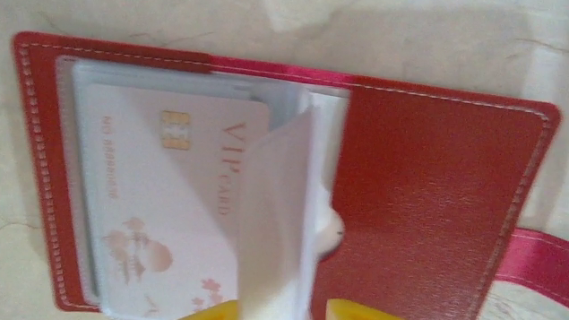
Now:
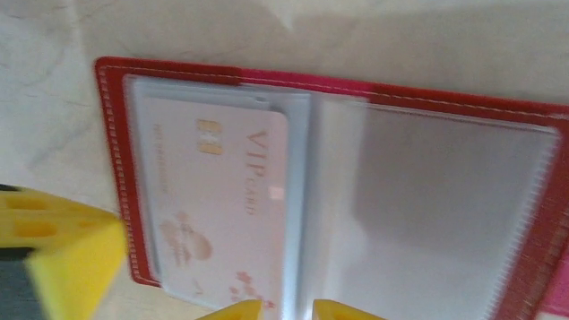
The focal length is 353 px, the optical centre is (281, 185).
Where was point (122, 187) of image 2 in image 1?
[48, 195]
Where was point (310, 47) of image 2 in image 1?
[288, 36]
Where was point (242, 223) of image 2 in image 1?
[210, 225]
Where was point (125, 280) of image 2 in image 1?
[46, 310]
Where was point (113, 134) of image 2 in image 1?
[37, 129]
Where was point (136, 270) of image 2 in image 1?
[63, 295]
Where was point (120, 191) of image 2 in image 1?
[45, 200]
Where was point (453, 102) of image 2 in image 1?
[425, 94]
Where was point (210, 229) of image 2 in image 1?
[170, 236]
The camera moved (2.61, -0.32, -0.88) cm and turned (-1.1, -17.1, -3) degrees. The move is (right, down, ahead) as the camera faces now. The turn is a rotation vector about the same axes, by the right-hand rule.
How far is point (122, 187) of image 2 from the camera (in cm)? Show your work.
In image 1: (48, 195)
Lens distortion: small
Corrected for the turn = (48, 195) rotated by (1.1, 17.1, 3) degrees = (178, 179)
Disparity in x = 178 - 122 = 56 px
Pixels from centre = 178 - 281 = -103 px
Depth = (focal length * move right - pixels from centre * move ahead) / disparity = (353 * 2.61 - (-103) * (-0.88)) / 56 = (921.33 - 90.64) / 56 = 830.69 / 56 = 14.8 cm
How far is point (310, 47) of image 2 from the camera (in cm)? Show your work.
In image 1: (288, 36)
Lens distortion: small
Corrected for the turn = (288, 36) rotated by (1.1, 17.1, 3) degrees = (407, 23)
Disparity in x = 407 - 310 = 97 px
Pixels from centre = 407 - 281 = 126 px
Depth = (focal length * move right - pixels from centre * move ahead) / disparity = (353 * 2.61 - 126 * (-0.88)) / 97 = (921.33 - (-110.88)) / 97 = 1032.21 / 97 = 10.6 cm
